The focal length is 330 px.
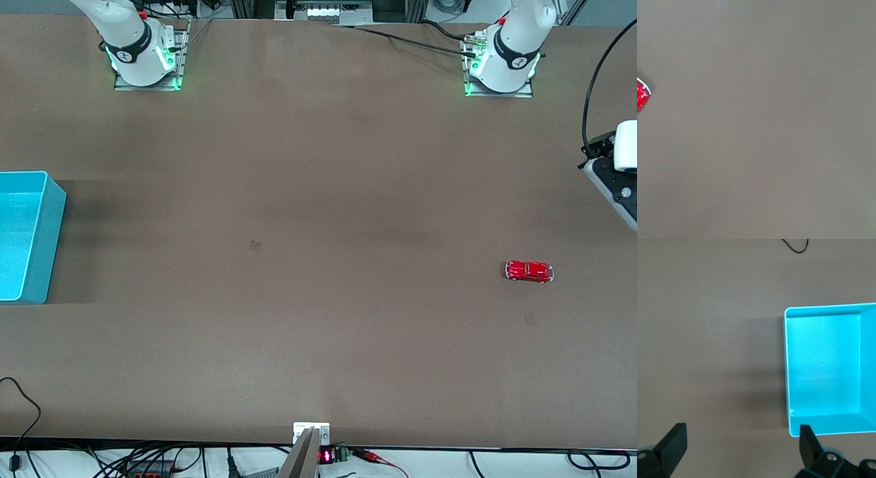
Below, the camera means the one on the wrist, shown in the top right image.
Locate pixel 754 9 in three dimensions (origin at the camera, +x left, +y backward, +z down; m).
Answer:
(0.004, -0.480, -0.153)

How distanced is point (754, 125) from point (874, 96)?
0.668 ft

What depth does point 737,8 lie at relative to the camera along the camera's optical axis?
472 mm

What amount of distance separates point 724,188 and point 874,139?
265 millimetres

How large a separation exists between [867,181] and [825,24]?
0.906ft

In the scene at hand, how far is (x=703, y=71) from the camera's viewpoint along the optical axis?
0.47m

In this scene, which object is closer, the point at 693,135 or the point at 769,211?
the point at 693,135

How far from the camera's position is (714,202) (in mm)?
517

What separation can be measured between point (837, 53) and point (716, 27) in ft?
0.63

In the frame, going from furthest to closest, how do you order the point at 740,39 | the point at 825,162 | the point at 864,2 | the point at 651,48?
1. the point at 825,162
2. the point at 864,2
3. the point at 740,39
4. the point at 651,48

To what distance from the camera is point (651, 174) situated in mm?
476

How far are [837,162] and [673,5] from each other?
1.173 feet

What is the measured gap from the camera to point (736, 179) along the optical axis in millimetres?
521

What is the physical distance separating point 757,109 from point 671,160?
15.1cm

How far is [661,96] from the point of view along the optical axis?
461mm

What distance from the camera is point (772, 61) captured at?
50.3 cm

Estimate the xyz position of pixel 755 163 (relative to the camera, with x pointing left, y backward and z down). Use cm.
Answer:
(0.2, -52.6, 7.1)

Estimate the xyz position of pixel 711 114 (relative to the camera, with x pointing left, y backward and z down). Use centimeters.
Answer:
(6.8, -48.8, -0.7)

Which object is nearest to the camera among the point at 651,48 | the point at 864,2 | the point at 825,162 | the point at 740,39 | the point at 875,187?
the point at 651,48

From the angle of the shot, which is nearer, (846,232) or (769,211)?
(769,211)

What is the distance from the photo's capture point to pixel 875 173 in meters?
0.60

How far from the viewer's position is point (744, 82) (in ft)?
1.62

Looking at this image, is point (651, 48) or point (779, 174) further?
point (779, 174)
